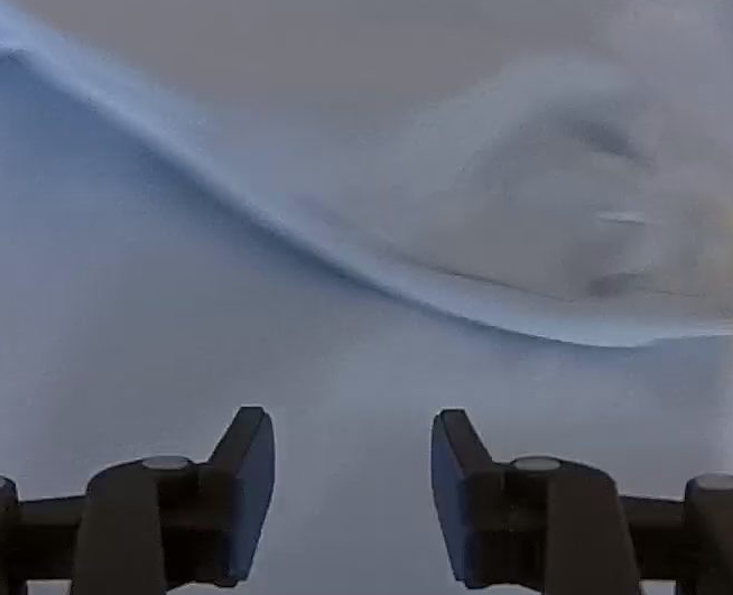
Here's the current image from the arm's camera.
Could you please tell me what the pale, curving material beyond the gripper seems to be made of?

It seems to be made of soft fabric.

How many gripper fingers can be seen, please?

Two fingers

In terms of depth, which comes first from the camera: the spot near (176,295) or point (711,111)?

Of the spot near (176,295) and point (711,111), the camera is closer to the spot near (176,295).

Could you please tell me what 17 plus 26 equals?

43

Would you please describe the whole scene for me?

Two dark gripper fingers reach in from the bottom of the view, open and apart from each other. Beyond them is a blurry, pale blue-grey expanse that looks like cloth, with a long curved fold or edge running across it.

